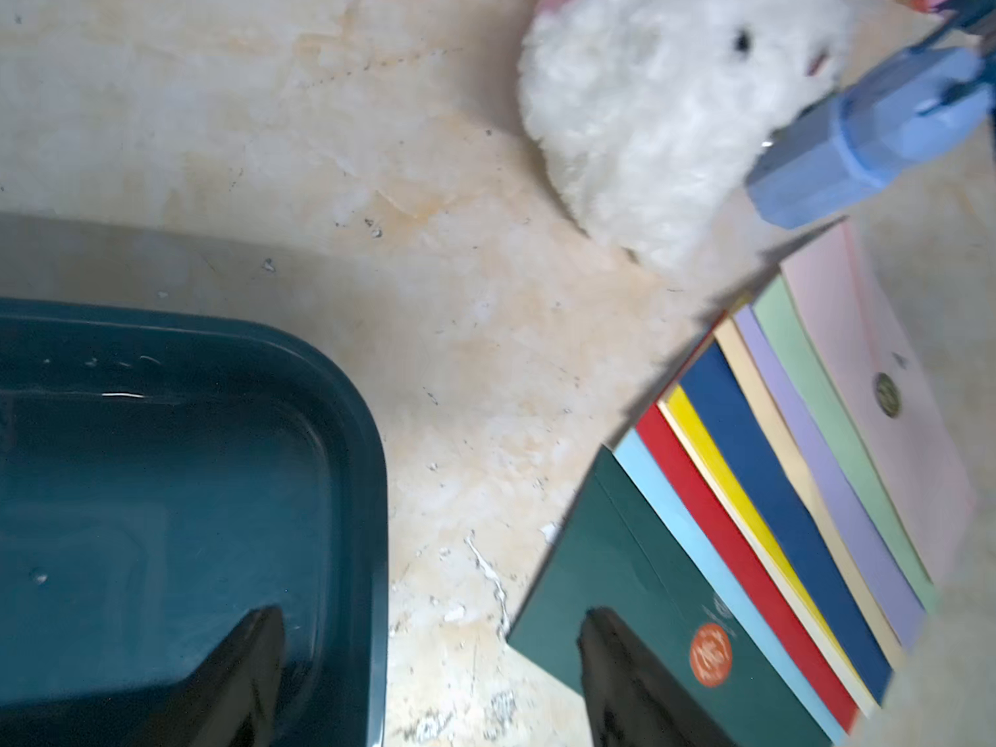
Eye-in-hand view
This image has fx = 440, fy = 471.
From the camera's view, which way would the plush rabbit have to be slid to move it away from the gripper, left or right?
right

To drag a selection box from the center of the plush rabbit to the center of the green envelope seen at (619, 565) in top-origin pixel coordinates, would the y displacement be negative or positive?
positive

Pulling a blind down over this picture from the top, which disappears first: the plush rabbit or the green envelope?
the plush rabbit

